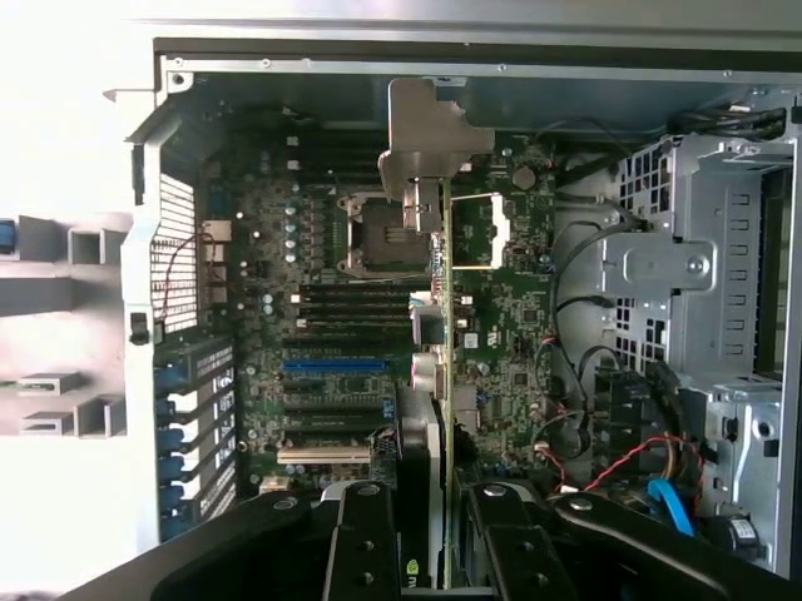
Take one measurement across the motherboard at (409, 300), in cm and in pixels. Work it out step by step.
True span ≈ 29.4 cm
Edge pixels: (214, 308), (547, 295)
Apparent span = √((547 − 214)² + (308 − 295)²) = 333 px
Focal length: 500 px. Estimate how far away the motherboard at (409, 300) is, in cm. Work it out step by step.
Distance = focal length × true span / apparent span = 500 × 29.4 / 333 = 44.1 cm
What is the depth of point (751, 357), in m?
0.373
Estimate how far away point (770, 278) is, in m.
0.366
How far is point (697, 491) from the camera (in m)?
0.373
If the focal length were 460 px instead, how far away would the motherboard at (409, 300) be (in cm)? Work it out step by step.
Distance = focal length × true span / apparent span = 460 × 29.4 / 333 = 40.6 cm
